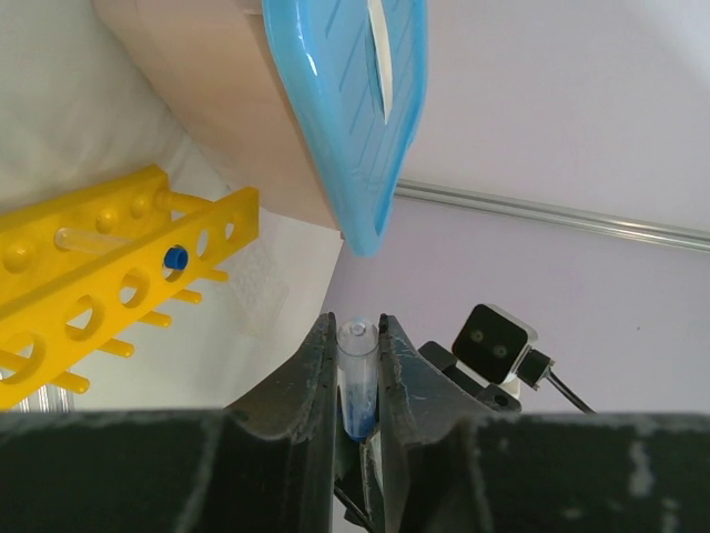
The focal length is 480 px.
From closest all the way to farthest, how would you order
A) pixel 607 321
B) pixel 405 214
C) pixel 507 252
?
1. pixel 607 321
2. pixel 507 252
3. pixel 405 214

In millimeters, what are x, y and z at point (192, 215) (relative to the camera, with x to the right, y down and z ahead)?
(-98, -31, 291)

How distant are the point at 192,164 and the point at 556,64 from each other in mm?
485

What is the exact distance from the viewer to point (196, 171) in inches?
16.76

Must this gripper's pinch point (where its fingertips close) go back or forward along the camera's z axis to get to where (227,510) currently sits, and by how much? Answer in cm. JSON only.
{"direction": "back", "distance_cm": 11.2}

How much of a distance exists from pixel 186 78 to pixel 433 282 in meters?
0.678

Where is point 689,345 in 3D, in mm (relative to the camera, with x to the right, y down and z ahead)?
(583, 138, 812)

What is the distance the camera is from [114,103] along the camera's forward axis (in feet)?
1.056

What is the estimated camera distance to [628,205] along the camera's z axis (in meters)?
0.847

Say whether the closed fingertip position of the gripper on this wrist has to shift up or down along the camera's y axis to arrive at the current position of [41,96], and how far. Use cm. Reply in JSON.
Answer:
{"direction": "up", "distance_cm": 11.5}

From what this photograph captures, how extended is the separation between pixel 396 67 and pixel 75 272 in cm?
32.0

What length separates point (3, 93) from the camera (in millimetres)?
251

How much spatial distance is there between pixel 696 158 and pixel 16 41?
81.9 centimetres

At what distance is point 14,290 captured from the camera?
0.266m

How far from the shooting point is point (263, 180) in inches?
16.47

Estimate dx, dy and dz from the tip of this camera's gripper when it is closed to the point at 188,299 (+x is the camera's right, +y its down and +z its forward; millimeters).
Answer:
(-110, 3, 162)

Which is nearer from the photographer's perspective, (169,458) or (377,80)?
(169,458)

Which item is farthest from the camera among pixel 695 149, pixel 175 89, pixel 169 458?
pixel 695 149

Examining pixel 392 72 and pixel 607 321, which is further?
pixel 607 321

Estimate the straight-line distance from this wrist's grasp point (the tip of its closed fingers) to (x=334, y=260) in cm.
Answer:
73.7

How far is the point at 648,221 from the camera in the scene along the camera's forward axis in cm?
87.1

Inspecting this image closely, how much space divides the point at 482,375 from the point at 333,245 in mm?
578

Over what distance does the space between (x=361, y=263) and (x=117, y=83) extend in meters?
0.668

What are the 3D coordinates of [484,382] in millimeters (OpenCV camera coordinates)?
(83, 74, 302)

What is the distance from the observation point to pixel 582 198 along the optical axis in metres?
0.862

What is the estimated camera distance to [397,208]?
0.993 m

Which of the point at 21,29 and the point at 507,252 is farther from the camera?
the point at 507,252
